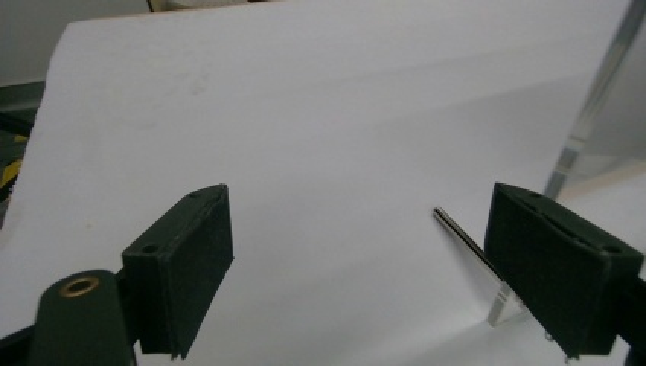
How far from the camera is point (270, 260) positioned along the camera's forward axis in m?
0.18

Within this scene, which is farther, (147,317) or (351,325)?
(351,325)

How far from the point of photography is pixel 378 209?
0.21 m

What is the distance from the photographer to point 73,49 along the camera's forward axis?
1.092ft

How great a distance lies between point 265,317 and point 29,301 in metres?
0.12

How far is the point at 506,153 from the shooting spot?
0.25 meters

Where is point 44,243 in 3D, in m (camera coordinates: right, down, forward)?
(-0.156, 0.033, 0.183)

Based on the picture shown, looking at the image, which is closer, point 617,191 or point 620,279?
point 620,279

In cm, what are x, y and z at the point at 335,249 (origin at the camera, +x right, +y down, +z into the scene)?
(0.7, 3.7, 18.6)

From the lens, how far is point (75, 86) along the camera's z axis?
0.947 ft

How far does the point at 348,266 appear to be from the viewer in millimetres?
179

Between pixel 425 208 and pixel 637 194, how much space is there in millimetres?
148

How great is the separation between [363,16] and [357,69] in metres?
0.13

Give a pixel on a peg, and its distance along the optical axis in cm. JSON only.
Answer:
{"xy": [460, 232], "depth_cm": 19.2}

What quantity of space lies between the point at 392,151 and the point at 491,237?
153 millimetres

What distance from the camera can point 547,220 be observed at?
0.07 m

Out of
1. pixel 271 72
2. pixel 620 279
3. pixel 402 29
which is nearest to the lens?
pixel 620 279

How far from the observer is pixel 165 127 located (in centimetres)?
25.4
